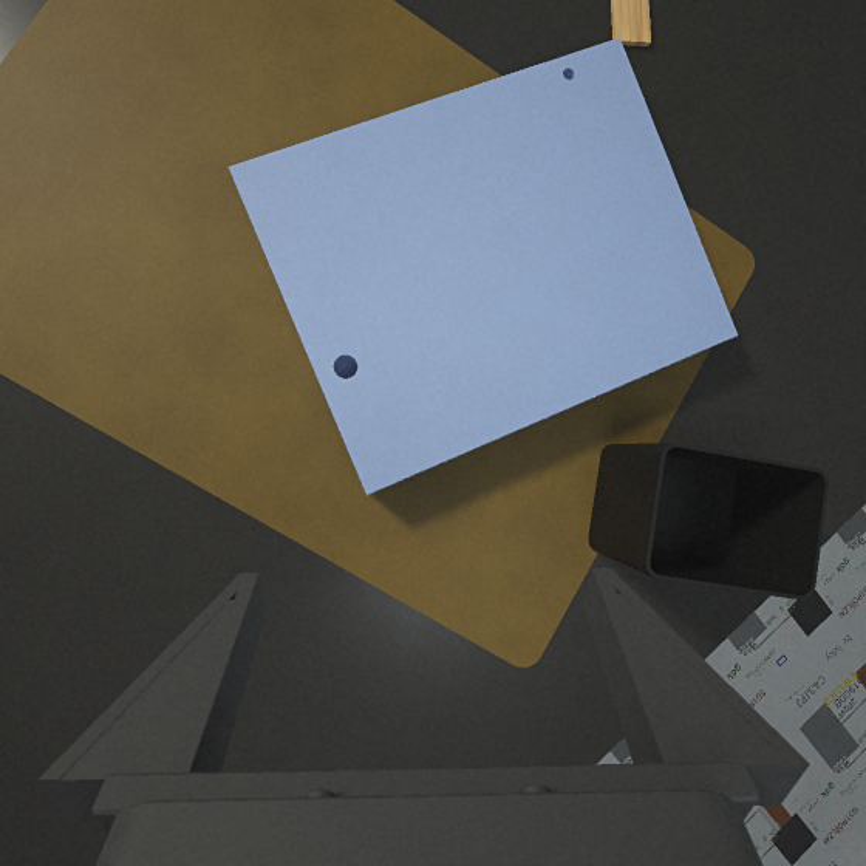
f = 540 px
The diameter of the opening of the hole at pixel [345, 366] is 1.2 centimeters.
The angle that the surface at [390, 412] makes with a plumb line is 90°.
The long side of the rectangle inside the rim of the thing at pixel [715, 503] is 8.2 centimeters.
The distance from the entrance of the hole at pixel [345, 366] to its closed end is 1.6 centimeters.
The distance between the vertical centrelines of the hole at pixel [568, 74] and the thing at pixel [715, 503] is 24.1 centimeters.
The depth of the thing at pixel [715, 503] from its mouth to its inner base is 6.0 centimeters.
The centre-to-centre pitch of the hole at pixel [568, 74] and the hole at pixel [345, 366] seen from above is 19.6 centimeters.
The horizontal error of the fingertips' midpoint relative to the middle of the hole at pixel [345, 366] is 7.9 centimeters.
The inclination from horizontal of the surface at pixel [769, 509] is 90°.
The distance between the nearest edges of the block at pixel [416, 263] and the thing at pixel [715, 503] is 3.0 centimeters.
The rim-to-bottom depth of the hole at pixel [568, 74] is 0.6 centimeters.
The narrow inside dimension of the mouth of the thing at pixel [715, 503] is 5.8 centimeters.
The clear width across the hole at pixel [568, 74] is 0.6 centimeters.
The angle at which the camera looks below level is 82°.
